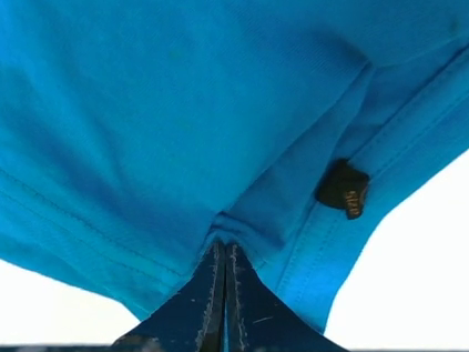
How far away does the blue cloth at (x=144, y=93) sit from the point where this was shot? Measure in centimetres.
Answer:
roughly 12.1 cm
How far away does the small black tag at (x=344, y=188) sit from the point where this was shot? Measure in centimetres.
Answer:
roughly 12.8 cm
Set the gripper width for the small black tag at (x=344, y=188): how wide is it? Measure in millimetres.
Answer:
roughly 14 mm
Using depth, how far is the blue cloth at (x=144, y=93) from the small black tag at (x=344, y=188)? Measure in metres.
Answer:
roughly 0.063 m
